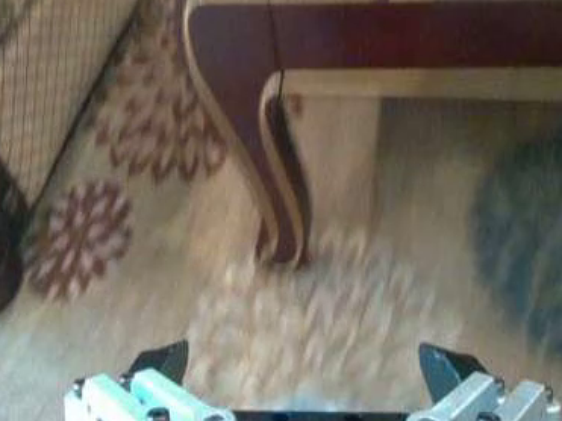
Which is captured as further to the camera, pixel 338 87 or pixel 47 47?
pixel 47 47

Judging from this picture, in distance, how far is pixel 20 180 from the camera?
2.790 feet

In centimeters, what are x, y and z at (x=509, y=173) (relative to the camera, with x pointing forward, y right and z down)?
(80.1, 37.6, -4.6)

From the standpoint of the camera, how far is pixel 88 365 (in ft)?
2.476

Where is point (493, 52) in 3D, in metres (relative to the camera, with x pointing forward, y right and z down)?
(0.489, 0.214, -0.120)

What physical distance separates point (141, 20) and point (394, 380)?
0.923m

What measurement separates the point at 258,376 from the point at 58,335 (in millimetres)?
341

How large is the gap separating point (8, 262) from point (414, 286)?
25.71 inches

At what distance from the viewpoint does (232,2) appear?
510 millimetres

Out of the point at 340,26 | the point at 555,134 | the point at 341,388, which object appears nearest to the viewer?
the point at 340,26

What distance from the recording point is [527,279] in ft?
2.301

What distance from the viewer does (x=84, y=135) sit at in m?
1.034

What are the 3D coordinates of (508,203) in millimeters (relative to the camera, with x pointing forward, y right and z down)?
(772, 359, -9)

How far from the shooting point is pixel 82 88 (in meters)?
0.995

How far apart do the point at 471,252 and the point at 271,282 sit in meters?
0.306

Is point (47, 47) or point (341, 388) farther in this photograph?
point (47, 47)

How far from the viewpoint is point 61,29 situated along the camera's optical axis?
90.8 centimetres

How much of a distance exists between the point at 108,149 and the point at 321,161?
44.4 centimetres

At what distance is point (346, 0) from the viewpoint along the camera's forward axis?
0.477 metres

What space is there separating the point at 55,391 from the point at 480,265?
65.2 cm

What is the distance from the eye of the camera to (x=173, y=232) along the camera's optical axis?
86.4cm

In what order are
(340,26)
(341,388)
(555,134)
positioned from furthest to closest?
(555,134)
(341,388)
(340,26)
